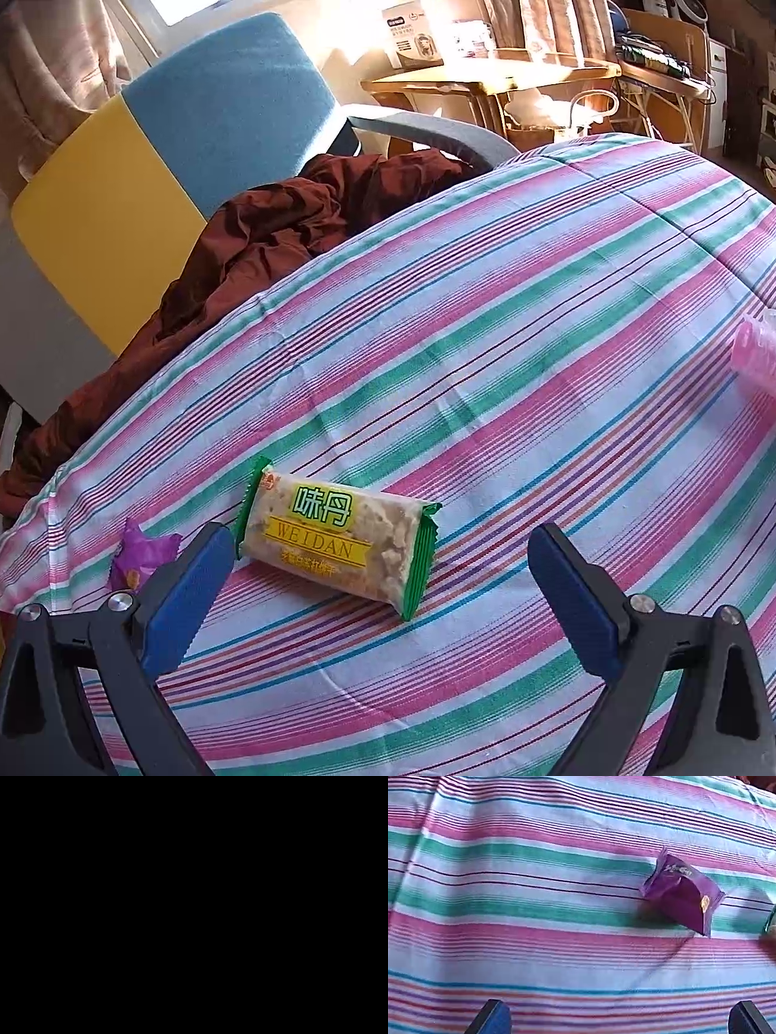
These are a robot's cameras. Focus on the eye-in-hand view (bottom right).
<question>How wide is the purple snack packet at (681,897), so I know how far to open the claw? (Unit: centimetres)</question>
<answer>5.4</answer>
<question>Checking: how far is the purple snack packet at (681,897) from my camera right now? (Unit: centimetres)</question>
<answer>23.0</answer>
